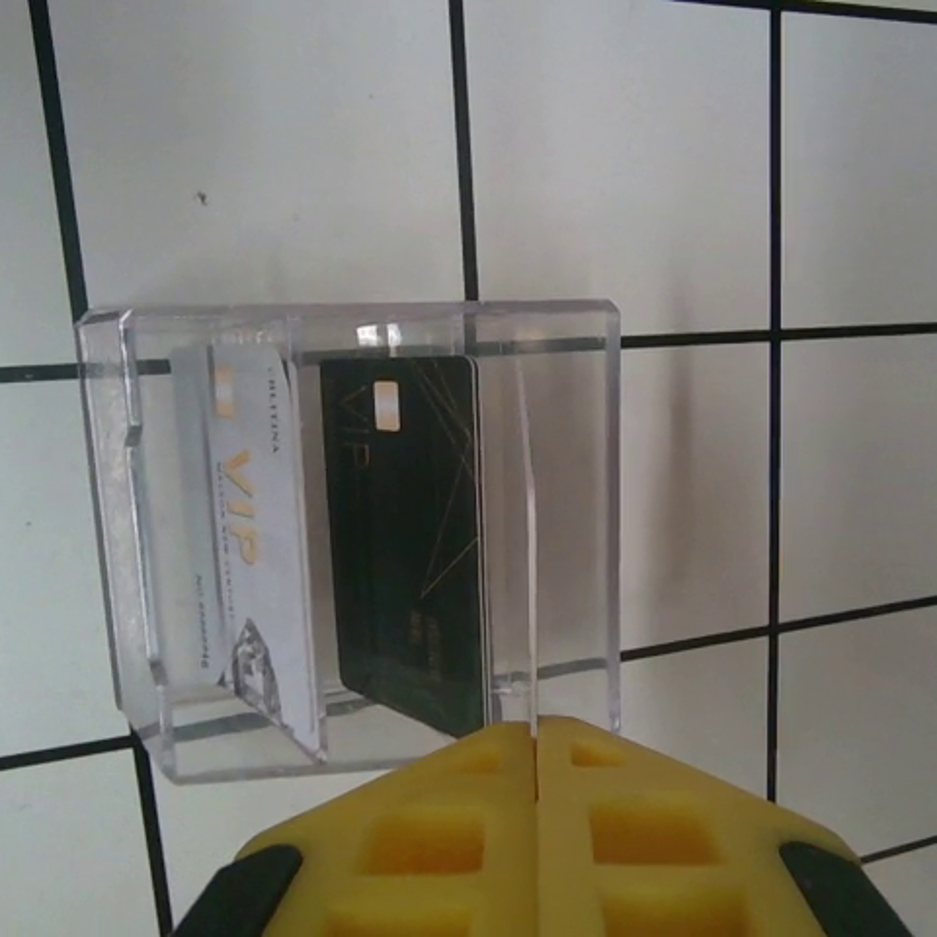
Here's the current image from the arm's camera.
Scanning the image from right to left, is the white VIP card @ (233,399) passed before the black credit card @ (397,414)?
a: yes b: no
b: no
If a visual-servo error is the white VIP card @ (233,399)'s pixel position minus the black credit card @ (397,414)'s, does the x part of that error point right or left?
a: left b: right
a: left
